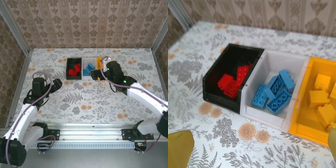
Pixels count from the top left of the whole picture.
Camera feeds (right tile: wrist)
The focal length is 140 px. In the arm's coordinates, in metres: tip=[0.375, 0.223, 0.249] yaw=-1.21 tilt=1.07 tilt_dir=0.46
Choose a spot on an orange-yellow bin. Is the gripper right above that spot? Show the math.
Orange-yellow bin: at (300, 103)
Spot straight below the gripper: (281, 165)
Offset right in the image ~ 0.053 m
Offset up in the image ~ 0.100 m
Image right, in the arm's axes = (cos(yaw), sin(yaw)) = (cos(-1.21), sin(-1.21)) = (0.353, -0.936)
Image up, in the arm's axes = (-sin(yaw), cos(yaw)) = (0.936, 0.353)
Move = offset right * image right + offset up * image up = 0.053 * (0.353, -0.936) + 0.100 * (0.936, 0.353) = (0.112, -0.014) m
Target = tip + move = (0.375, 0.223) + (0.112, -0.014) = (0.487, 0.209) m
Distance to move = sqrt(0.112**2 + (-0.014)**2) = 0.113 m
Lined up (within 0.02 m)? 0.113 >= 0.02, so no
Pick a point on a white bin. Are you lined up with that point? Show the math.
White bin: at (263, 113)
Spot straight below the gripper: (281, 165)
Offset right in the image ~ -0.026 m
Offset up in the image ~ 0.098 m
Image right, in the arm's axes = (cos(yaw), sin(yaw)) = (cos(-1.21), sin(-1.21)) = (0.353, -0.936)
Image up, in the arm's axes = (-sin(yaw), cos(yaw)) = (0.936, 0.353)
Move = offset right * image right + offset up * image up = -0.026 * (0.353, -0.936) + 0.098 * (0.936, 0.353) = (0.083, 0.059) m
Target = tip + move = (0.375, 0.223) + (0.083, 0.059) = (0.458, 0.282) m
Distance to move = sqrt(0.083**2 + 0.059**2) = 0.102 m
Lined up (within 0.02 m)? 0.102 >= 0.02, so no
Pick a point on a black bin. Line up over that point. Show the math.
Black bin: at (221, 99)
Spot straight below the gripper: (281, 165)
Offset right in the image ~ -0.135 m
Offset up in the image ~ 0.148 m
Image right, in the arm's axes = (cos(yaw), sin(yaw)) = (cos(-1.21), sin(-1.21)) = (0.353, -0.936)
Image up, in the arm's axes = (-sin(yaw), cos(yaw)) = (0.936, 0.353)
Move = offset right * image right + offset up * image up = -0.135 * (0.353, -0.936) + 0.148 * (0.936, 0.353) = (0.091, 0.179) m
Target = tip + move = (0.375, 0.223) + (0.091, 0.179) = (0.466, 0.402) m
Distance to move = sqrt(0.091**2 + 0.179**2) = 0.201 m
Lined up before the move (within 0.02 m)? 0.201 >= 0.02, so no
